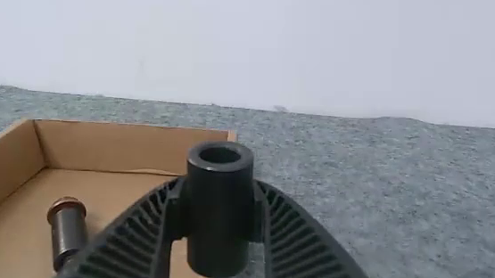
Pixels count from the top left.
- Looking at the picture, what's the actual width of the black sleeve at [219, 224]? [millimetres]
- 20 millimetres.
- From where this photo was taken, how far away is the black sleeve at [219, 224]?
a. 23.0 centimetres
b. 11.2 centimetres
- b. 11.2 centimetres
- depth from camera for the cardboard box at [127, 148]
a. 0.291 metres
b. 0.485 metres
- a. 0.291 metres
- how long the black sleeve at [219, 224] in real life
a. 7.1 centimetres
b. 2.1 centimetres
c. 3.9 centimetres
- c. 3.9 centimetres
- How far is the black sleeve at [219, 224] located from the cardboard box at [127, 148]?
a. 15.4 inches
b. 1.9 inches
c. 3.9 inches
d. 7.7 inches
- d. 7.7 inches
